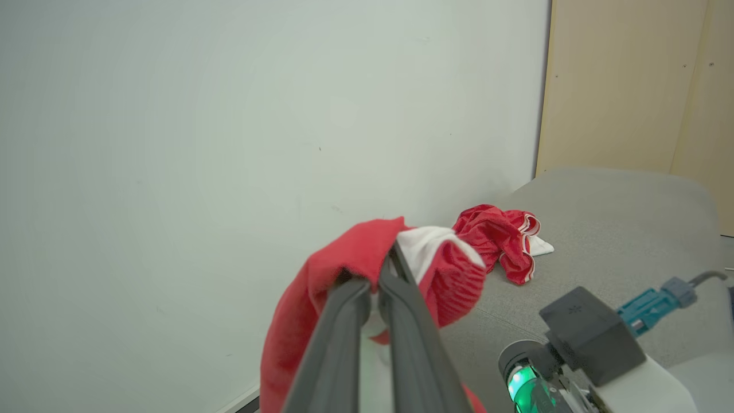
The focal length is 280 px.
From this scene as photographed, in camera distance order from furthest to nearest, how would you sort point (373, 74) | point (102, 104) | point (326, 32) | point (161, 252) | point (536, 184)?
point (536, 184), point (373, 74), point (326, 32), point (161, 252), point (102, 104)

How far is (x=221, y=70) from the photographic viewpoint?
1.669ft

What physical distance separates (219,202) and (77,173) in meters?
0.215

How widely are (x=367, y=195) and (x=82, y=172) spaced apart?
60.1 centimetres

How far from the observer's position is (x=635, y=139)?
1.141 meters

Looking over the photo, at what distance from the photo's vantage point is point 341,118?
0.703 meters

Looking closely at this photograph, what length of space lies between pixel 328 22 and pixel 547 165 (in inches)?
52.42

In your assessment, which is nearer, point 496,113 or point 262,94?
point 262,94

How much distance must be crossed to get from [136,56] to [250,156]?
236 mm

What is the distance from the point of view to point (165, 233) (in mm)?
505

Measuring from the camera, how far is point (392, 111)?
2.651 feet

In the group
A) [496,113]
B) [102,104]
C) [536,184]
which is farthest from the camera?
[496,113]

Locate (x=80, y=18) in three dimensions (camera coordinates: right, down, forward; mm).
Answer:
(-417, -293, 370)

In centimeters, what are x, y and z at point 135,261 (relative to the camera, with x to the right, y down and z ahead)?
(-41.2, 7.6, 48.2)

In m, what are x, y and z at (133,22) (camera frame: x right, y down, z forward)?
(-0.366, -0.309, 0.411)

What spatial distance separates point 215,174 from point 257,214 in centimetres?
11.9

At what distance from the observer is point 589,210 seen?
27.21 inches

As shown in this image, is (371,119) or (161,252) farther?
(371,119)

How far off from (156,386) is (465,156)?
1.157 metres

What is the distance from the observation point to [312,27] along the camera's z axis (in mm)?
602

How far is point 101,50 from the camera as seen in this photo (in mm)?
395

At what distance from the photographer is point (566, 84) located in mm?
1270

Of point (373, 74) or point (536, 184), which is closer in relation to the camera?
point (373, 74)
